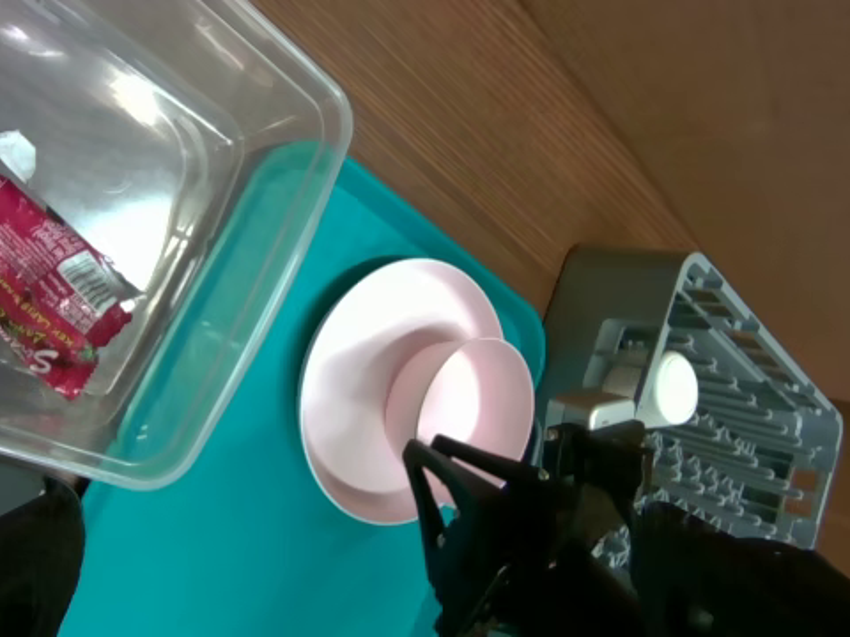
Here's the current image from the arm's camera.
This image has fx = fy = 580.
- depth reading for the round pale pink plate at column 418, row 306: 42 cm.
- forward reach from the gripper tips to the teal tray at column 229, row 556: 18 cm.
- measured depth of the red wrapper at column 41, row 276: 26 cm.
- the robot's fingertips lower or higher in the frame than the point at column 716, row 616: Higher.
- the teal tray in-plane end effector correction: Left by 8 cm and down by 21 cm.
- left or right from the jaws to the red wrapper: Left.
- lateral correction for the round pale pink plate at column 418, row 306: Right.
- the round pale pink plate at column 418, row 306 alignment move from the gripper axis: Right by 4 cm and down by 10 cm.
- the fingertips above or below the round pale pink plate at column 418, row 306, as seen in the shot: Below.
